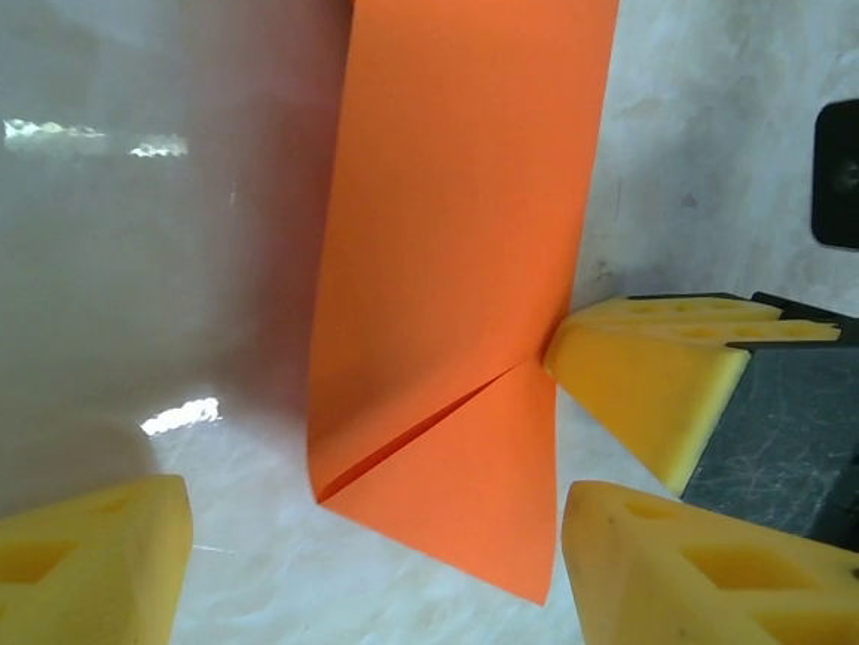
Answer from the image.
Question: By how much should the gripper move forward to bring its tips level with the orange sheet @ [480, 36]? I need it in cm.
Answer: approximately 5.4 centimeters

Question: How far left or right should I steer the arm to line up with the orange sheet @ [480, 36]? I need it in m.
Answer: right 0.019 meters

